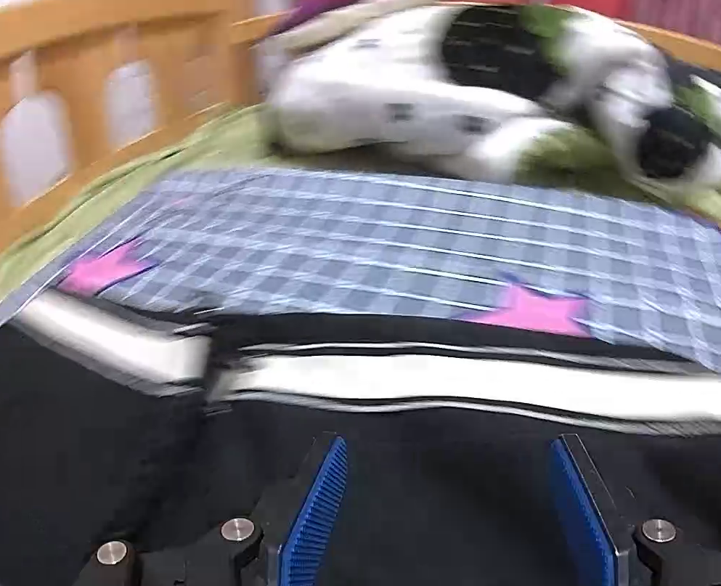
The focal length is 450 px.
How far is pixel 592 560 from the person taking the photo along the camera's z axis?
64 millimetres

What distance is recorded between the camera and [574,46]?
0.452 metres

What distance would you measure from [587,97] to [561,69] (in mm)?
55

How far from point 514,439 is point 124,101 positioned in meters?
0.906

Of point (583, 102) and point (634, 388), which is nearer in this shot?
point (634, 388)

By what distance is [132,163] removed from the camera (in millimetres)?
784

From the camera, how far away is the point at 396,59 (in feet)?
1.713

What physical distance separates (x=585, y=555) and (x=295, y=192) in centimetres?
52.2

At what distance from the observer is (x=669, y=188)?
0.479 meters

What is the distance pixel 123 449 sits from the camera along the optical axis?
21.0 centimetres

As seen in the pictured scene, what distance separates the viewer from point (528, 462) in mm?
194

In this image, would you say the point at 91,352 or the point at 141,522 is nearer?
the point at 141,522

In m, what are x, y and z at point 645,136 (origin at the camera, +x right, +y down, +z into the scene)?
(0.327, -0.197, 0.431)

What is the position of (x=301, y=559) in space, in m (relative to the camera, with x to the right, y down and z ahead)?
(-0.013, 0.050, 0.074)

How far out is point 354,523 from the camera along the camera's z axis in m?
0.190

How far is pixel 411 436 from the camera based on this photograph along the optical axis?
0.743 feet

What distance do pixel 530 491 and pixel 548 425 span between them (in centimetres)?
3.9

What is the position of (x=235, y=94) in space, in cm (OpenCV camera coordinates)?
(-34.0, -51.1, 105.2)

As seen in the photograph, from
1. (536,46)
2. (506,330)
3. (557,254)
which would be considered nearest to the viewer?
(506,330)

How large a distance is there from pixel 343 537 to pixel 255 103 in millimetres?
1151

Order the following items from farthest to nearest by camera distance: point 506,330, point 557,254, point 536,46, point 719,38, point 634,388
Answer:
1. point 719,38
2. point 536,46
3. point 557,254
4. point 506,330
5. point 634,388

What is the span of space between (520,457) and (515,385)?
45 millimetres
